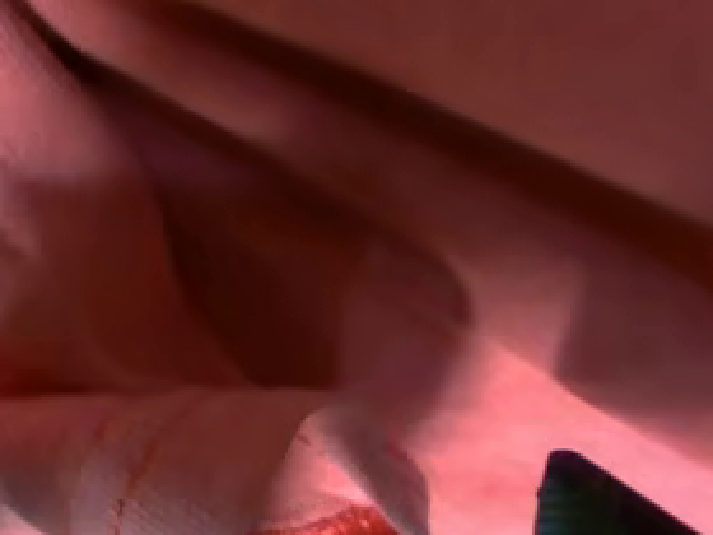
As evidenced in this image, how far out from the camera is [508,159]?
10.4 centimetres

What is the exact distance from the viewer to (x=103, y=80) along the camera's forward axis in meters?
0.10

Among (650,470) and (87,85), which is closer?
(87,85)

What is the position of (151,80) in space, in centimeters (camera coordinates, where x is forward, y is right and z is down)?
(9.6, -2.5, -2.2)

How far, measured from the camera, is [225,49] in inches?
3.77

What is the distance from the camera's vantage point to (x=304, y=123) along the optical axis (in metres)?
0.10

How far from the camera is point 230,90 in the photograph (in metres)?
0.10

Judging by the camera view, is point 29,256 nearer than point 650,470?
Yes

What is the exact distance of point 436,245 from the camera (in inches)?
4.24

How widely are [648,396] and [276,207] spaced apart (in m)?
0.05

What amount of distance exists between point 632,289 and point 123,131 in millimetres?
67

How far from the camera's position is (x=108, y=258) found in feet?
0.33

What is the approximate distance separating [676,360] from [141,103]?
0.248 feet

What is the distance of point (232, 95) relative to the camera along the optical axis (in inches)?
3.84

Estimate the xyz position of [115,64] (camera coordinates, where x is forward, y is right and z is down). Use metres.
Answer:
(0.095, -0.029, -0.024)

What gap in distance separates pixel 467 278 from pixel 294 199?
0.080 ft

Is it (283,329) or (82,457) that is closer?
(82,457)

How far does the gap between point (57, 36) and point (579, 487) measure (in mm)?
77

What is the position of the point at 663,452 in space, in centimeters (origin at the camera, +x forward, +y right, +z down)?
(12.2, 4.1, 2.5)

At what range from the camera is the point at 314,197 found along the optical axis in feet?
0.35
